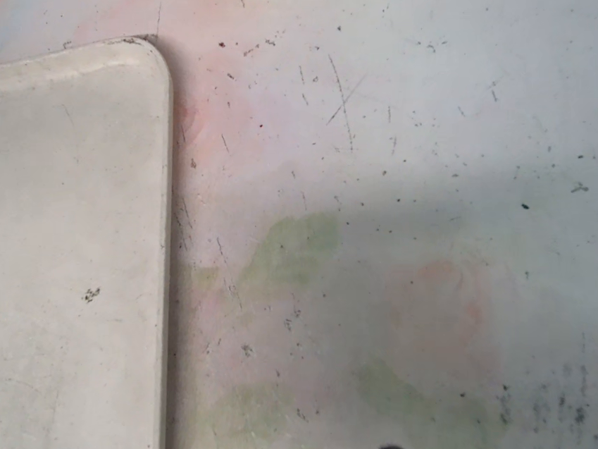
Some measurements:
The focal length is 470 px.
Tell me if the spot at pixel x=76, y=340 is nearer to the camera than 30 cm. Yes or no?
Yes
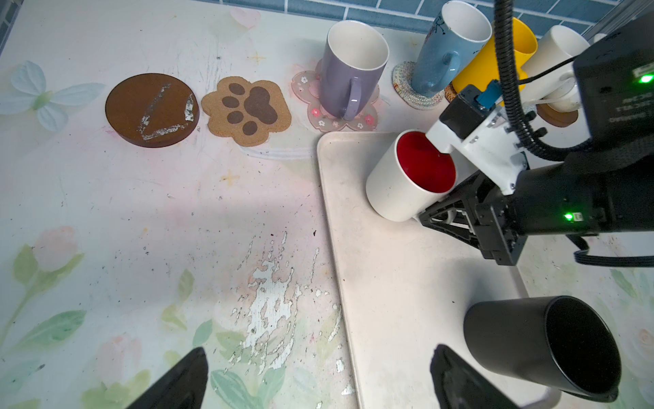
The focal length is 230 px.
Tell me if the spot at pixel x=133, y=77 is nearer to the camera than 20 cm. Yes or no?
No
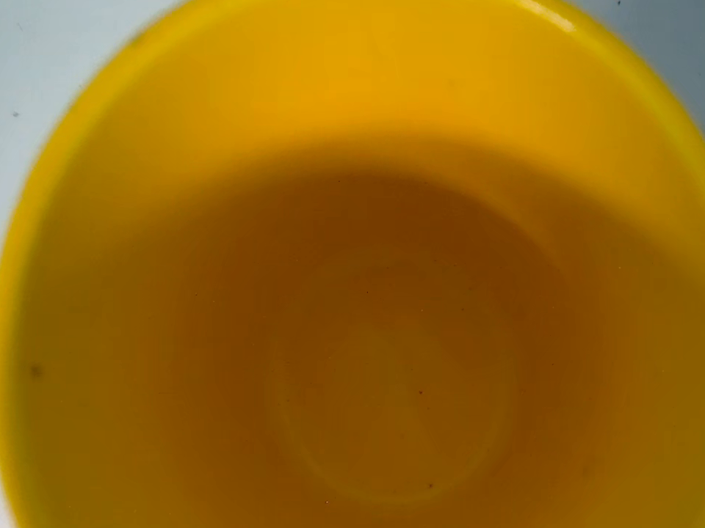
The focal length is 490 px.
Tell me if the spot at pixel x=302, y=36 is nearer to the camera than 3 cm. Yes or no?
No
